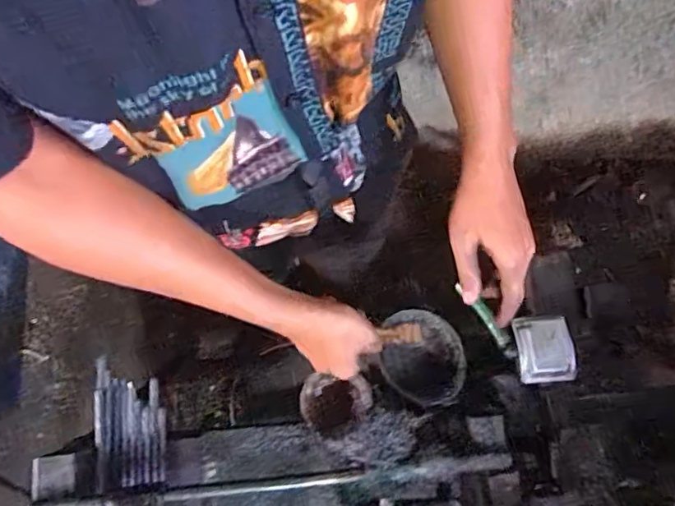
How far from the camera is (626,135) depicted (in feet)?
4.45

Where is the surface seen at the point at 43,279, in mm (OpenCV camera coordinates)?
(-723, 66, 1364)

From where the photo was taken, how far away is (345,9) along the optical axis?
0.27m

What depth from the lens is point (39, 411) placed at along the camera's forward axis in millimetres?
1278

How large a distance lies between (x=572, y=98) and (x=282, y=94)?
100.9 centimetres

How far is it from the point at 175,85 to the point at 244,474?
0.53m

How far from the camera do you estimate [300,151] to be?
39.9 centimetres

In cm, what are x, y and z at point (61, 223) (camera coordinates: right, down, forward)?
(-18.3, -2.0, 36.7)

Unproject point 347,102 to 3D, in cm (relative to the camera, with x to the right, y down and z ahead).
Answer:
(0.7, -9.9, 35.1)

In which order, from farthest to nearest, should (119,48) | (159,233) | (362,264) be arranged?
(362,264), (159,233), (119,48)

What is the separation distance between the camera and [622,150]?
140.0 centimetres

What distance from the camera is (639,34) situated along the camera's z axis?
91.4cm

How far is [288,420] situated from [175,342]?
0.18 meters

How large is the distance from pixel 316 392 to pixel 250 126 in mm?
417

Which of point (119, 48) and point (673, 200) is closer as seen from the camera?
point (119, 48)

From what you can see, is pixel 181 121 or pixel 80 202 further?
pixel 80 202

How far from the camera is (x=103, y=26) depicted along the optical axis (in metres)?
0.23

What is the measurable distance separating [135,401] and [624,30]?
96.2 centimetres

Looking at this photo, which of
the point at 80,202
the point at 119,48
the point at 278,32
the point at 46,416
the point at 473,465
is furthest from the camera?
the point at 46,416

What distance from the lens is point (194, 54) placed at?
275 mm

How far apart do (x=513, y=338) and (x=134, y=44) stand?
606 mm

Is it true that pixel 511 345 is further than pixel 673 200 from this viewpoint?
No

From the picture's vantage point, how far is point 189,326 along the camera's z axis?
73.4 centimetres
